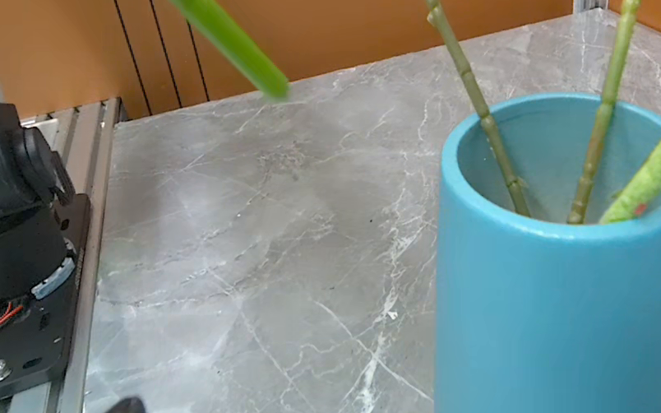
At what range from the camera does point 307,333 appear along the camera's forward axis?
404 mm

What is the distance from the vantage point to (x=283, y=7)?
2.403ft

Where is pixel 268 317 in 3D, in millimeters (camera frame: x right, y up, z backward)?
(-40, -70, -424)

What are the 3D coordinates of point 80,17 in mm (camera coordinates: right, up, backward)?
(-293, 216, -695)

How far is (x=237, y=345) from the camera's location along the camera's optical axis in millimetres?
409

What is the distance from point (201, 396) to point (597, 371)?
29.4cm

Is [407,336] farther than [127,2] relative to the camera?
No

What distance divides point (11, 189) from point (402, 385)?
27.5cm

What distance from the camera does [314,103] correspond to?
66.4cm

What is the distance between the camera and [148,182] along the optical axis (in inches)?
23.11

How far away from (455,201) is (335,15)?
662 millimetres

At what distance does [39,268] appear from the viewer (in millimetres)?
462

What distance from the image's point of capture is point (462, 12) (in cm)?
79.8

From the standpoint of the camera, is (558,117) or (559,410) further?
(558,117)

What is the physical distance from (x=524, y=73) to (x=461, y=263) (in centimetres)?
56.9

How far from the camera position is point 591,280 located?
0.404ft
